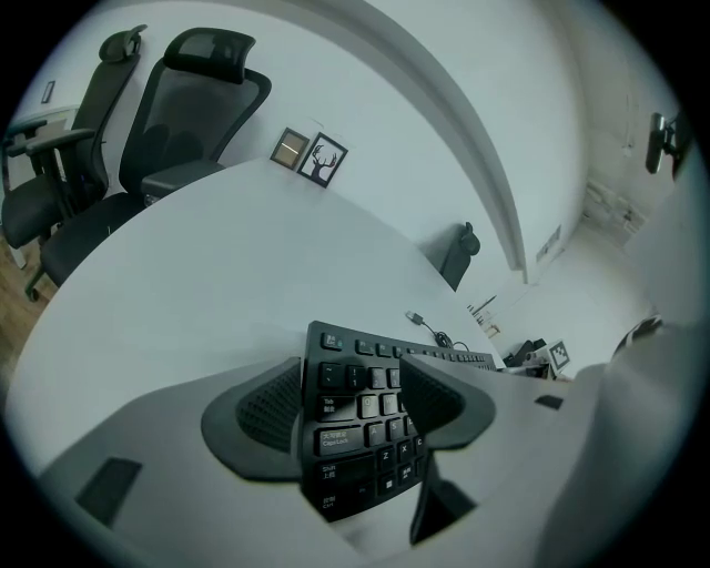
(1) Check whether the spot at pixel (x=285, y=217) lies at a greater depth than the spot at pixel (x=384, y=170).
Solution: no
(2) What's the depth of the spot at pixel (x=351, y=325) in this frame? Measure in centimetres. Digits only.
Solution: 18.3
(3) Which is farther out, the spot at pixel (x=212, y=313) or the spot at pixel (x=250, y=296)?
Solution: spot at pixel (x=250, y=296)
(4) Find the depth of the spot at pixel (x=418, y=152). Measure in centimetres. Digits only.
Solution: 67.6
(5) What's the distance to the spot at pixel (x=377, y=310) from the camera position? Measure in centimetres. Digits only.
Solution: 23.8
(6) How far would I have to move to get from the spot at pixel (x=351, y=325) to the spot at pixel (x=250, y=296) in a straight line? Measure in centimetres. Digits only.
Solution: 10.7
